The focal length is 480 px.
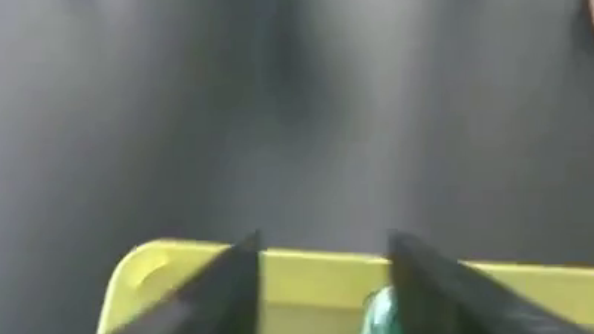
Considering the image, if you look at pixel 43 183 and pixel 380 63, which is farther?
pixel 380 63

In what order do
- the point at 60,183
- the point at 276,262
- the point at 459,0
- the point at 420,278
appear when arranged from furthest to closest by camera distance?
1. the point at 459,0
2. the point at 60,183
3. the point at 276,262
4. the point at 420,278

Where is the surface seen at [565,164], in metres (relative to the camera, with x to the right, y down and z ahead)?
(0.156, -0.002, 0.284)

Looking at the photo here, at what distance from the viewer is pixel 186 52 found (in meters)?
0.339

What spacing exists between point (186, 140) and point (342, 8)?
151 millimetres

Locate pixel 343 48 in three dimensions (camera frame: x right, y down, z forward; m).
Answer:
(0.032, -0.082, 0.335)

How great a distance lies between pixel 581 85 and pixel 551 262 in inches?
4.88

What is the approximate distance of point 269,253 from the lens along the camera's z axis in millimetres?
198

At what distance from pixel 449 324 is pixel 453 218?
20.5cm

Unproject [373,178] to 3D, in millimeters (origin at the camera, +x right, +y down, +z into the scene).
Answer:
(45, 7, 285)

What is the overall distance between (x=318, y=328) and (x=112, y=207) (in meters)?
0.141

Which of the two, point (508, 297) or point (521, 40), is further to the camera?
point (521, 40)

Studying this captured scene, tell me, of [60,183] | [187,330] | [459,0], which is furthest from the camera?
[459,0]

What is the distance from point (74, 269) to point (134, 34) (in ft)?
0.579

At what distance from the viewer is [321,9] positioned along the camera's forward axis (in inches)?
13.91

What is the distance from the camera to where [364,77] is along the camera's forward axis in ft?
1.054

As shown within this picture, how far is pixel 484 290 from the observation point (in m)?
0.076

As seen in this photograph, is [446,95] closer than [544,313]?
No

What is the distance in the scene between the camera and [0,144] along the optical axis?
1.017 feet

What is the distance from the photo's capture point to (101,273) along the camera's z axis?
26.6 cm

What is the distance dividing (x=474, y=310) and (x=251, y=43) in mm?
297

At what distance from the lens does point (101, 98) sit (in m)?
0.324

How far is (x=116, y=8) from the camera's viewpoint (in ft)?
1.197
